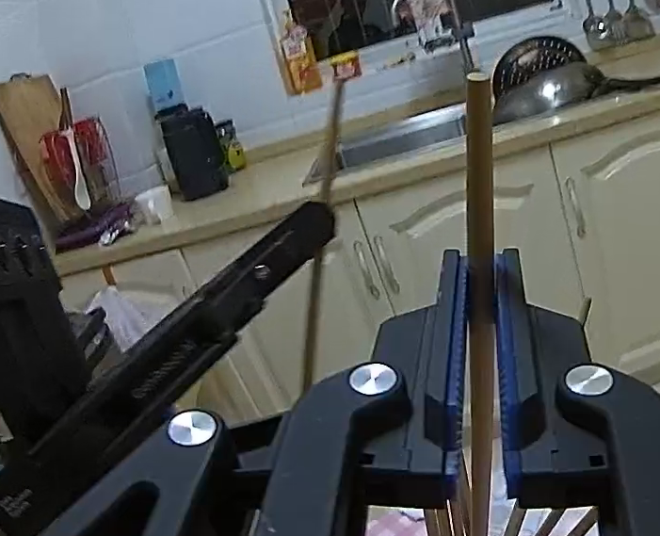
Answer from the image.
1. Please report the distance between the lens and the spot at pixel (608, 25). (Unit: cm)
147.0
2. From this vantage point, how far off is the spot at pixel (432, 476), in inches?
2.9
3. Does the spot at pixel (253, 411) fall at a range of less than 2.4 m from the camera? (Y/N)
Y
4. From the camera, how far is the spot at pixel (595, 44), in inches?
58.7
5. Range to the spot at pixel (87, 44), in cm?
153.4
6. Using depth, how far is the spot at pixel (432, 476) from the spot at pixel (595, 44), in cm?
174.5
